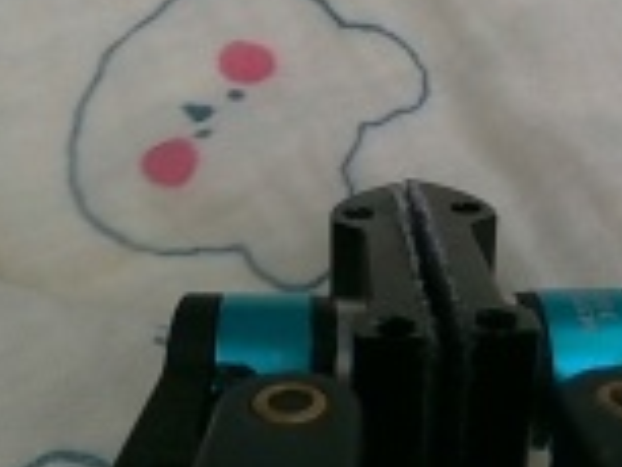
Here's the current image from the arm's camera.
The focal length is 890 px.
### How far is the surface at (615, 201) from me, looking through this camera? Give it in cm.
It's 12.2 centimeters away.

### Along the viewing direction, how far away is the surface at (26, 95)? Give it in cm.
The surface at (26, 95) sits about 13.9 centimeters away.

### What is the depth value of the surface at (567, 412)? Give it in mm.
Around 71 millimeters.

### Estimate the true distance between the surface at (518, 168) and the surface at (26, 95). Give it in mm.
It comes to 77 millimeters.

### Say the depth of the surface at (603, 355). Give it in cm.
Depth: 8.1 centimeters.

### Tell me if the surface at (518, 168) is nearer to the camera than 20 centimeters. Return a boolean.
True

